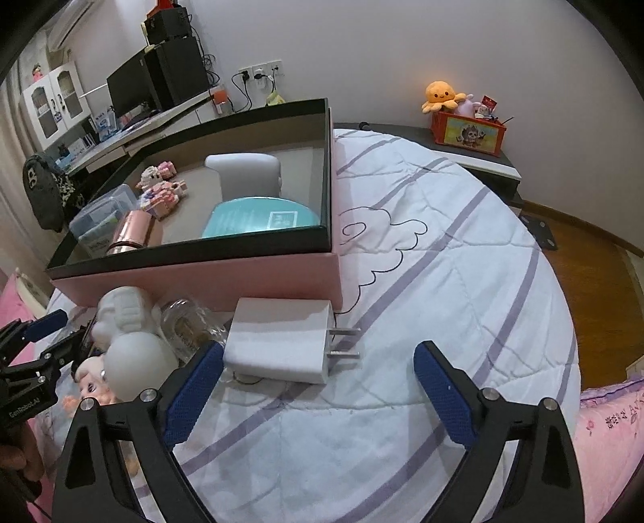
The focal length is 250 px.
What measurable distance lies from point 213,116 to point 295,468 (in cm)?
141.7

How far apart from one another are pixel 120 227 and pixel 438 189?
26.7 centimetres

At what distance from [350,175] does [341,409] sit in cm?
19.2

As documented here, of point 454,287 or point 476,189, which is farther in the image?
point 476,189

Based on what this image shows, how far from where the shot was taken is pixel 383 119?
103.4 cm

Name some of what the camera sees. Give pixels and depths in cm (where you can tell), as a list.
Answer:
- clear bottle (189, 330)
- white charger (282, 342): 10.9 cm
- orange plush (441, 95): 72.1 cm

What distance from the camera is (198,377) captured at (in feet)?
0.267

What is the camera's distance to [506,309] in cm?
11.6

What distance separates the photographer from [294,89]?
992mm

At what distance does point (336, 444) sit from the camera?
0.307 feet

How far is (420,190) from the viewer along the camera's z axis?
18.9 cm

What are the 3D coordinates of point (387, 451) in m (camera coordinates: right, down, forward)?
(0.031, 0.078, 0.087)

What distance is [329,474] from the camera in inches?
3.33

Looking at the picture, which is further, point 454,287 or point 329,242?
point 454,287

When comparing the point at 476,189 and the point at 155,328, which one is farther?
the point at 476,189

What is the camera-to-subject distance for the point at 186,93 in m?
0.838

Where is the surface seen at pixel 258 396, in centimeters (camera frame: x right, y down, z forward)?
(-3.0, 6.1, 11.3)

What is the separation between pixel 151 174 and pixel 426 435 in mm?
370
